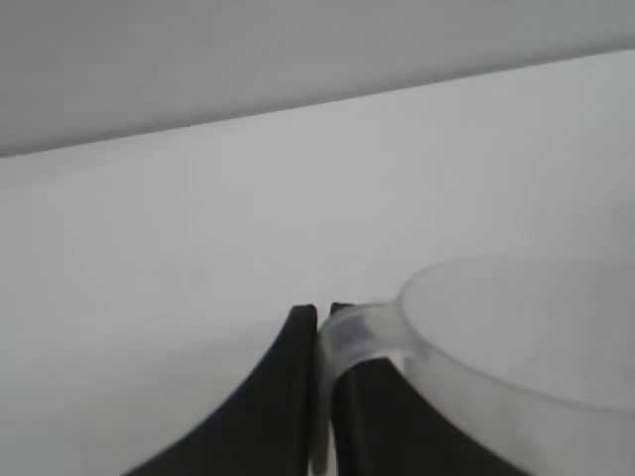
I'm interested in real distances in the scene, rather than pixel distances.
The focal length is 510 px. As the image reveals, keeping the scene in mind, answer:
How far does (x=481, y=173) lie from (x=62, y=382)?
23.1 centimetres

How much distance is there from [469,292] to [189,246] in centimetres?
13.9

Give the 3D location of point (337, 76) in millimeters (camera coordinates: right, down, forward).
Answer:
(10, -111, 383)

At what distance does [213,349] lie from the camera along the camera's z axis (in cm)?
21.2

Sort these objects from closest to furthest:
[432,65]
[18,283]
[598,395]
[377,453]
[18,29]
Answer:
1. [377,453]
2. [598,395]
3. [18,283]
4. [18,29]
5. [432,65]

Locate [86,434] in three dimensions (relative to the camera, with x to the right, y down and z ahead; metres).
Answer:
(-0.086, 0.076, 0.187)

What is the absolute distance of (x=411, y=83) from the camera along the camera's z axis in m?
0.398

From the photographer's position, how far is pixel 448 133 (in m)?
0.325

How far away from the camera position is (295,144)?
12.91 inches

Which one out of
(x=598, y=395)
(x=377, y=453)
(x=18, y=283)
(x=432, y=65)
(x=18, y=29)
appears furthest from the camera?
(x=432, y=65)

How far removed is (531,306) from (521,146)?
0.126 meters

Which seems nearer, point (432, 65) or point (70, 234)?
point (70, 234)

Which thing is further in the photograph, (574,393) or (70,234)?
(70,234)

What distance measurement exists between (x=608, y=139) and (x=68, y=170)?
1.086 feet

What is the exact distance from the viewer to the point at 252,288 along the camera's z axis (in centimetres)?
23.6

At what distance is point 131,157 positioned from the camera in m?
0.331

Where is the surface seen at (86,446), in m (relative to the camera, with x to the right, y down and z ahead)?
(-0.084, 0.079, 0.184)

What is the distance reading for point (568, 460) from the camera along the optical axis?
0.572ft

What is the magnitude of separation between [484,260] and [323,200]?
0.091 metres

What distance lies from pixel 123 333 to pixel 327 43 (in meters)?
0.246

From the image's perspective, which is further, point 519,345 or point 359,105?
point 359,105

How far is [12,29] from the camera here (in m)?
0.319

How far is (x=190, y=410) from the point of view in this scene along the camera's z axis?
0.192 metres
